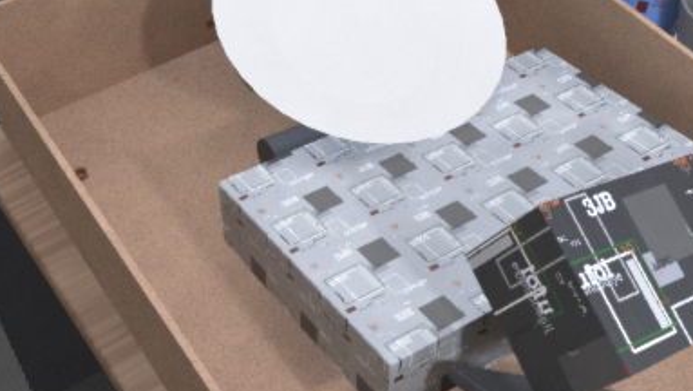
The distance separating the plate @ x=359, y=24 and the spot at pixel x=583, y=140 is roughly 18.4 cm.
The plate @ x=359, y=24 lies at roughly 75.6 cm from the camera.
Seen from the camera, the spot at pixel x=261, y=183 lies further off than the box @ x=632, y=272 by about 15.5 cm.
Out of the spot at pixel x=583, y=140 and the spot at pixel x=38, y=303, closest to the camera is the spot at pixel x=583, y=140.
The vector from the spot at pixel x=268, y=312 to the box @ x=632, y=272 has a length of 28.2 cm.
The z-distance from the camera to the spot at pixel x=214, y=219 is 76.1 cm.
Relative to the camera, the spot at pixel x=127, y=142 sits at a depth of 81.3 cm.
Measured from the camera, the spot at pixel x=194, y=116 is 83.1 cm away.
